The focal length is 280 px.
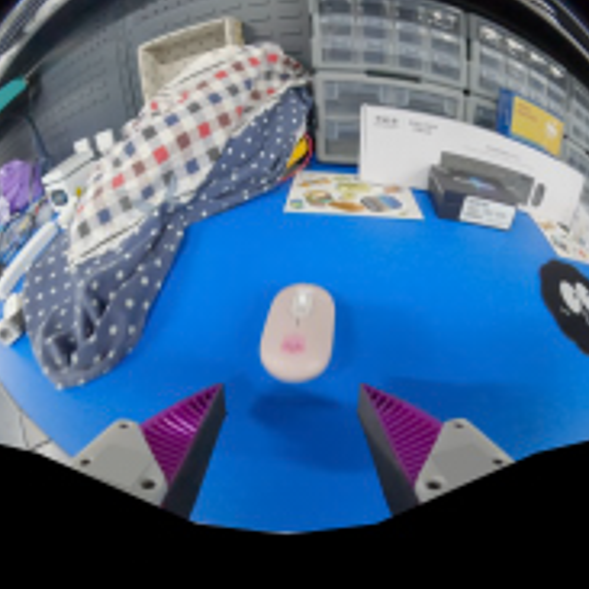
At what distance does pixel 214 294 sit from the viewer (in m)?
0.301

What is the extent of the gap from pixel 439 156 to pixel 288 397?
0.442 meters

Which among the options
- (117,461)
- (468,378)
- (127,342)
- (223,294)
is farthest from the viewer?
(223,294)

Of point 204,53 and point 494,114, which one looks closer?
point 494,114

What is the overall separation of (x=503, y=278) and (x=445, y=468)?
0.328 m

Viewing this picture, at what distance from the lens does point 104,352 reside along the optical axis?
8.94 inches

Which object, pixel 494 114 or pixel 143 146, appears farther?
pixel 494 114

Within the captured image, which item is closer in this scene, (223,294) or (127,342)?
(127,342)

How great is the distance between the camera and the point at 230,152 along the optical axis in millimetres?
374

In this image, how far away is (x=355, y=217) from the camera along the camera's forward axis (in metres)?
0.392

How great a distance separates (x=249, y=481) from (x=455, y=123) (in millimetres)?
544

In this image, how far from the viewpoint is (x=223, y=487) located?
167 mm

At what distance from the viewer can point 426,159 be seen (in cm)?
40.5

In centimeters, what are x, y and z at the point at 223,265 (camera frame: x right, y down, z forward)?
(-8.6, -3.5, 33.3)

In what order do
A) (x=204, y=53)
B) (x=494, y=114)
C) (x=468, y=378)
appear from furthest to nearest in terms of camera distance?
(x=204, y=53)
(x=494, y=114)
(x=468, y=378)

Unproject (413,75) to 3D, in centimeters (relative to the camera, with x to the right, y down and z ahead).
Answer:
(21.7, -38.2, 34.8)

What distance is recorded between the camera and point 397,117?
14.40 inches

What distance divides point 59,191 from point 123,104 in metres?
0.356

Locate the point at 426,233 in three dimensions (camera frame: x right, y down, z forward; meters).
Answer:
(0.188, -0.084, 0.362)

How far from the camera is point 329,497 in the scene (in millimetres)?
161

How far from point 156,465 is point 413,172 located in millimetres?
514

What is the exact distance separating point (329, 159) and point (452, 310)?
0.384 m

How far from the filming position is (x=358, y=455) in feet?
0.598
